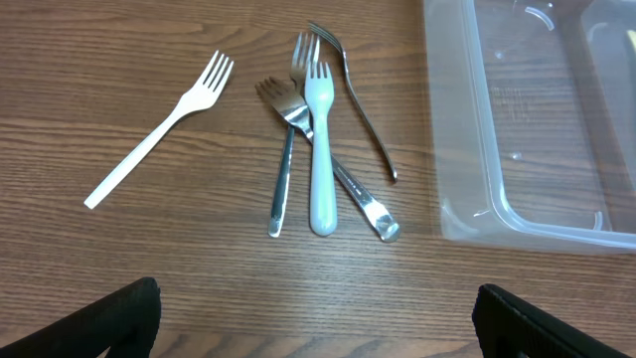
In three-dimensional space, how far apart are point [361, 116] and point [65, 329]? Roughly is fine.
27 cm
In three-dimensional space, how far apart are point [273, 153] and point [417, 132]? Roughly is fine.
14 cm
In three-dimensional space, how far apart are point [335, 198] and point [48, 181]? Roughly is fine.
23 cm
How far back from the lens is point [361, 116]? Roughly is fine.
31 cm
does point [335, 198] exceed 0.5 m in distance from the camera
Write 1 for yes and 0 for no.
0
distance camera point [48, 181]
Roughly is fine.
26 cm
